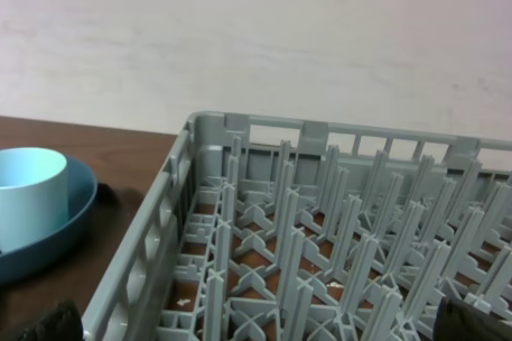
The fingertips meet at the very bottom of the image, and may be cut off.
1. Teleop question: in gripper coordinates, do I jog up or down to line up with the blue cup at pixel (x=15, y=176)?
In the gripper's own frame, the vertical direction toward the blue cup at pixel (x=15, y=176) is down.
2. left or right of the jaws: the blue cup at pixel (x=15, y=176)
Compared with the jaws, the blue cup at pixel (x=15, y=176) is off to the left.
